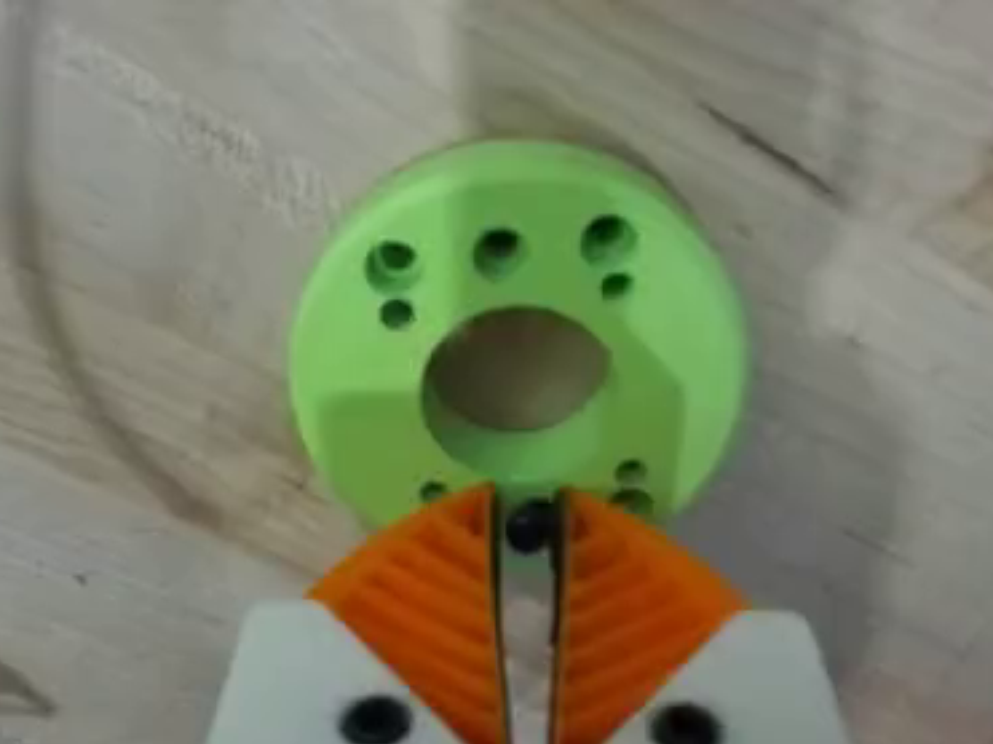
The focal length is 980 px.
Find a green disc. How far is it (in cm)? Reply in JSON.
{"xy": [528, 226], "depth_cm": 16.9}
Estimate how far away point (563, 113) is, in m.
0.18
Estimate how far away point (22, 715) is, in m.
0.26
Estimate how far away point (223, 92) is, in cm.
17.7
